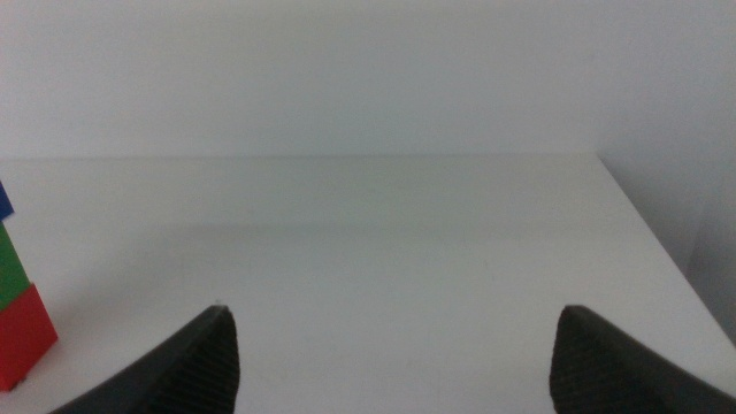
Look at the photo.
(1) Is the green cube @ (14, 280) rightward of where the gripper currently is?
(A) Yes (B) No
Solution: B
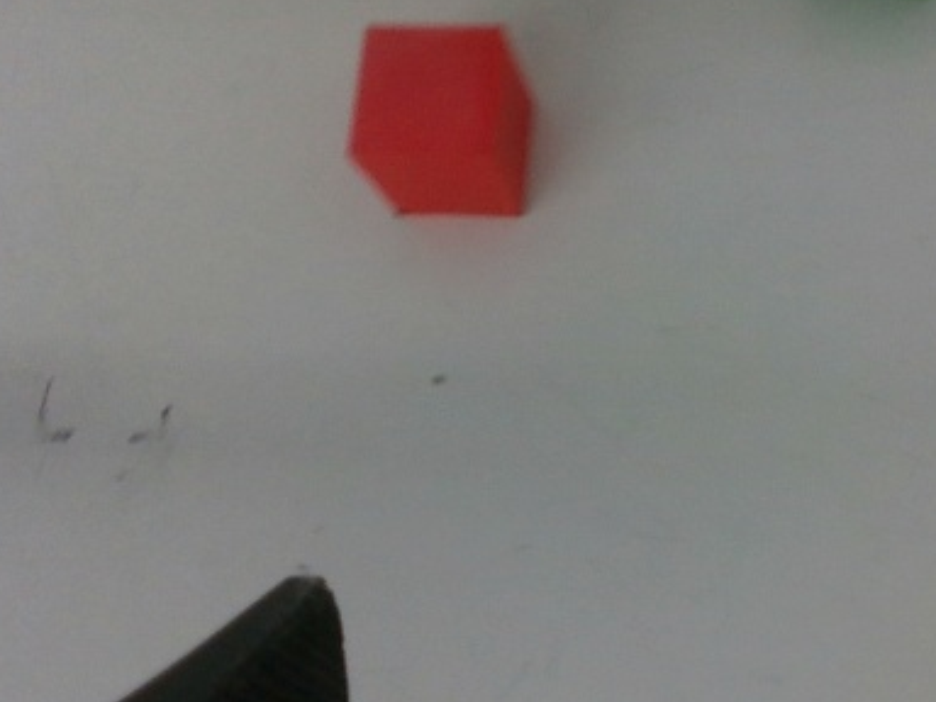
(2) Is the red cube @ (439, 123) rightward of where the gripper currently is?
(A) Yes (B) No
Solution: B
